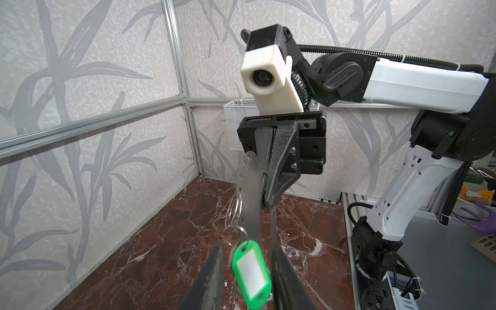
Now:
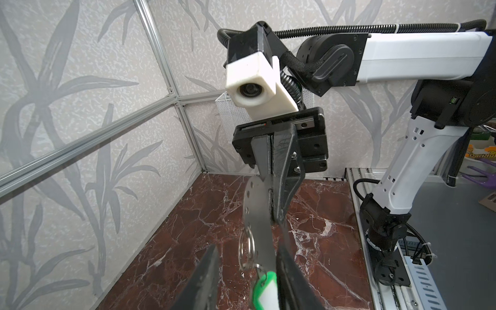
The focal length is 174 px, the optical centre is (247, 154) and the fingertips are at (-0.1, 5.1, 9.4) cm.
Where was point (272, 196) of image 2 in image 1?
[265, 181]
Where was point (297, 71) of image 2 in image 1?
[309, 79]
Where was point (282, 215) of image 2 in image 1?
[272, 201]
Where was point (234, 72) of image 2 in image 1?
[250, 59]
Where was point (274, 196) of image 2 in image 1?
[268, 181]
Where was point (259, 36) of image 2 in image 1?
[278, 32]
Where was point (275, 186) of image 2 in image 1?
[270, 173]
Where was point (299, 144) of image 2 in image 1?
[299, 142]
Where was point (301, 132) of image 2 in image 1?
[303, 132]
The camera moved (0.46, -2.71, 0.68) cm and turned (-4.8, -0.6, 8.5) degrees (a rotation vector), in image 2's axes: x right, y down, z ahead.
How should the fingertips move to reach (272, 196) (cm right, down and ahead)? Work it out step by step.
In image 1: (265, 181)
Lens distortion: small
With the camera's turn undone = (265, 181) rotated by (4.8, 0.6, -8.5) degrees = (269, 163)
Shift in y = 163 - 196 = -33 px
Pixels from centre = 163 - 154 = 9 px
Depth = (focal length * move down - pixels from centre * move ahead) / shift = (174 * (-2.71) - 9 * 0.68) / (-33) = (-471.54 - 6.12) / (-33) = -477.66 / (-33) = 14.5 cm
Right of the camera ≈ 2.1 cm
Down from the camera ≈ 3.3 cm
Offset = (right, down, depth) - fingertips = (2.1, 3.3, 14.5) - (-0.1, 5.1, 9.4) = (2.2, -1.8, 5.1) cm
Would the fingertips close on that exact spot? no
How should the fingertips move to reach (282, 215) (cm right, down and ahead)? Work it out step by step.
In image 1: (272, 201)
Lens distortion: small
With the camera's turn undone = (272, 201) rotated by (4.8, 0.6, -8.5) degrees = (279, 182)
Shift in y = 182 - 215 = -33 px
Pixels from centre = 182 - 154 = 28 px
Depth = (focal length * move down - pixels from centre * move ahead) / shift = (174 * (-2.71) - 28 * 0.68) / (-33) = (-471.54 - 19.04) / (-33) = -490.58 / (-33) = 14.9 cm
Right of the camera ≈ 3.0 cm
Down from the camera ≈ 4.9 cm
Offset = (right, down, depth) - fingertips = (3.0, 4.9, 14.9) - (-0.1, 5.1, 9.4) = (3.1, -0.2, 5.5) cm
Would the fingertips close on that exact spot? no
